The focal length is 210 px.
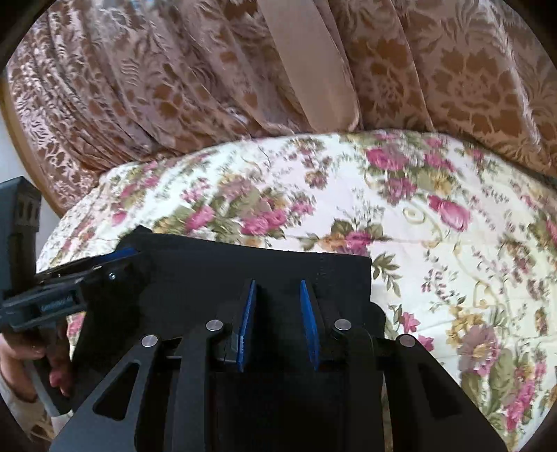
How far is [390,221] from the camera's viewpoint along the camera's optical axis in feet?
0.720

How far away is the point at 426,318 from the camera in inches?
5.63

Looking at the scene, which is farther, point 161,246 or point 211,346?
point 161,246

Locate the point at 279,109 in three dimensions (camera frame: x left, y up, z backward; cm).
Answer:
(-0.1, 26.3, -40.2)

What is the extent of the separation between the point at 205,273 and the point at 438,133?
502mm

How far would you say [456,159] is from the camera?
0.862ft

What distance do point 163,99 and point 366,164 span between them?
1.470 feet

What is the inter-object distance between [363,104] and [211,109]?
1.062ft

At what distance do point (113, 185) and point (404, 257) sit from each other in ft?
2.389

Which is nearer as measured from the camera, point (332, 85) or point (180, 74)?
point (332, 85)

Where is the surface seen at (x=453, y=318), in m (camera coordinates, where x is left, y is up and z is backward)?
(-0.156, -0.076, -0.133)

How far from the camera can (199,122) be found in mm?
441

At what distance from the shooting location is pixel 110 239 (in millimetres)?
334

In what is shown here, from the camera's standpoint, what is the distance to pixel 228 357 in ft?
0.201

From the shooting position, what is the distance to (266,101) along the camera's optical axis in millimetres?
374

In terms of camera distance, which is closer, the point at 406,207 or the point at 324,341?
the point at 324,341

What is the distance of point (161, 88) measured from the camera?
344mm

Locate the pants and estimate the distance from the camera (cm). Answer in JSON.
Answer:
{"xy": [209, 271], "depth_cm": 15.3}
